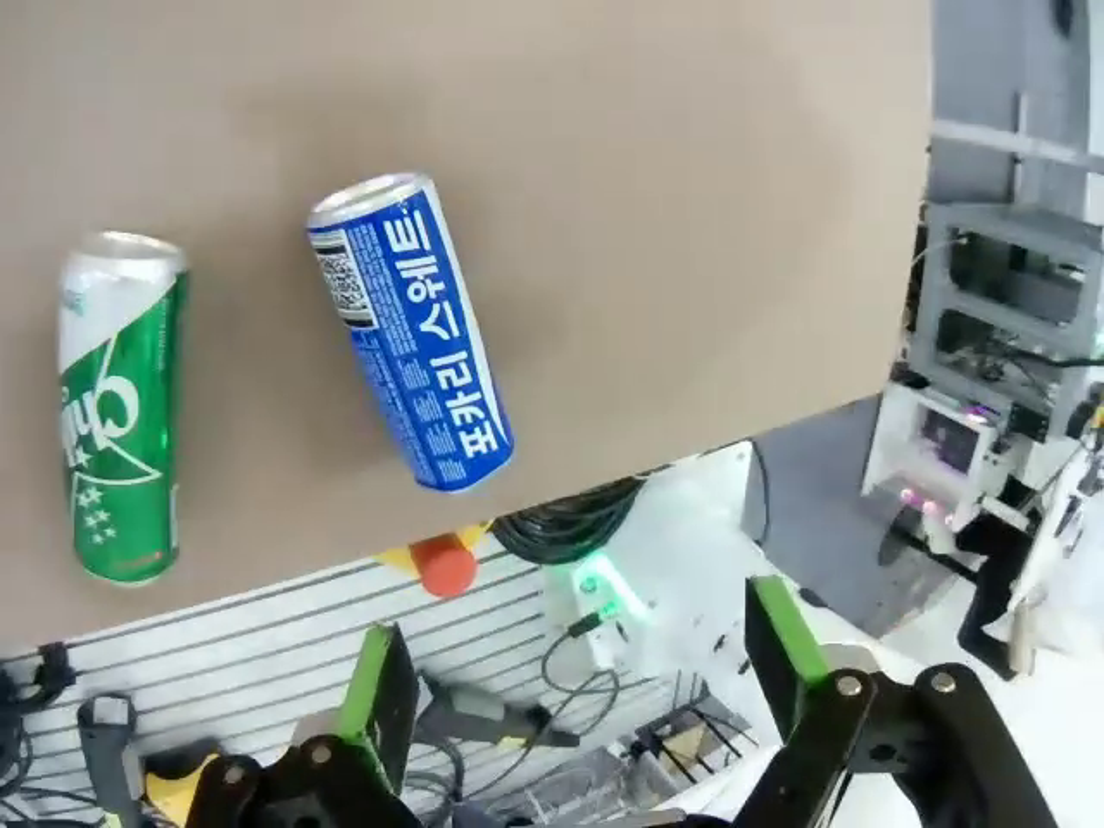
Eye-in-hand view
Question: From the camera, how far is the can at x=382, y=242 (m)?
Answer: 0.213 m

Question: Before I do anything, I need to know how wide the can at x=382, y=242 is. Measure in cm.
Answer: 4.9 cm

